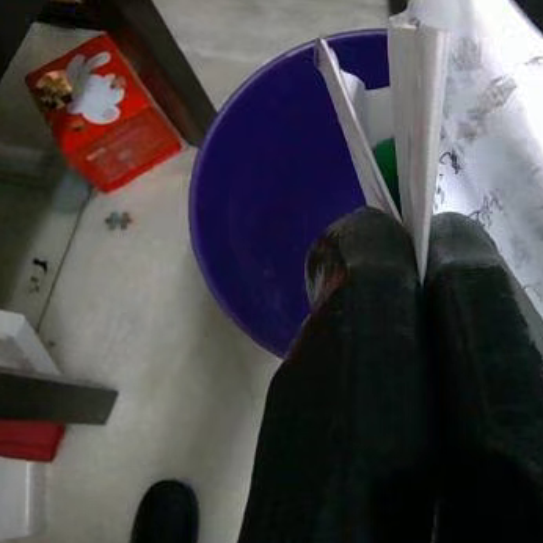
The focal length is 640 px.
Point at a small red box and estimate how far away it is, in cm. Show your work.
Position in the image: (109, 127)
Endpoints: (66, 55), (138, 175)
Size in pixels = √((138 − 66)² + (175 − 55)²) = 140 px
Real size ≈ 16.2 cm
Depth = focal length × real size ÷ size in pixels = 640 × 16.2 ÷ 140 = 74.1 cm
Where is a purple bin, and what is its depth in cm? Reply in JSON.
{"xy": [273, 181], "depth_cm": 57.8}
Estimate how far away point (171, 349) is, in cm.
74.5
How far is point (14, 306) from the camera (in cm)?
75.9
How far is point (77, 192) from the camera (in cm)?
80.3
